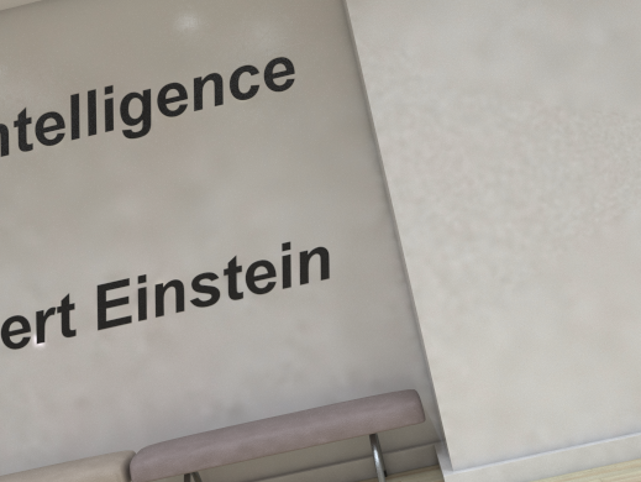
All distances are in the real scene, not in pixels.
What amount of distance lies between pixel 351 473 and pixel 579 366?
1726mm

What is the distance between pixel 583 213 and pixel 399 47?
1.40m

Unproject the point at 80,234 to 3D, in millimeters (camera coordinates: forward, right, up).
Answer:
(7195, -1582, 45)

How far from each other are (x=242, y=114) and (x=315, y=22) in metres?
0.76

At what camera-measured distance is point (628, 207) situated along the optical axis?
6.21 meters

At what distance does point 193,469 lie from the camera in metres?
6.62

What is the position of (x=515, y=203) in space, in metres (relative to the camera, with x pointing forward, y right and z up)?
(6.23, 1.10, 0.21)

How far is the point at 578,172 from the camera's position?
6211mm

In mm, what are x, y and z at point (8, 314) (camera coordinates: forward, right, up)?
(7228, -2073, -487)

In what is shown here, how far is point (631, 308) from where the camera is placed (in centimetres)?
622

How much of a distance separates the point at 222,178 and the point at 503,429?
2402 millimetres

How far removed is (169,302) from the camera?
7.18m

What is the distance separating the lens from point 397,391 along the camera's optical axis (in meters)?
6.94

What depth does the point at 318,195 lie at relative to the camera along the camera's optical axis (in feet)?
23.4

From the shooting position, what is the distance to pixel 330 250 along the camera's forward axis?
23.4 feet

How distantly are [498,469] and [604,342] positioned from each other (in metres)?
0.93

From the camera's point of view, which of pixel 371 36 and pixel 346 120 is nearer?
pixel 371 36

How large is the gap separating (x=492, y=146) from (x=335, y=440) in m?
1.97

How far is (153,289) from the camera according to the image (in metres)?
7.18

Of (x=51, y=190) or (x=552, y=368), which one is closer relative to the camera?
(x=552, y=368)

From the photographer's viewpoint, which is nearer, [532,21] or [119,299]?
[532,21]
